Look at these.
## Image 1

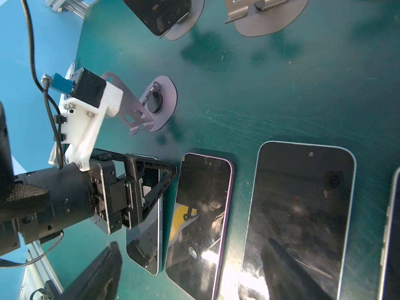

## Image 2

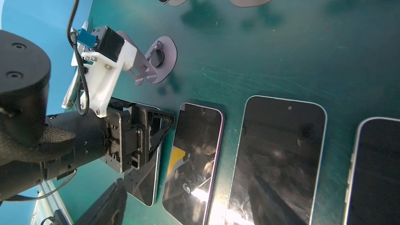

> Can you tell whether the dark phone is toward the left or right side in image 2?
right
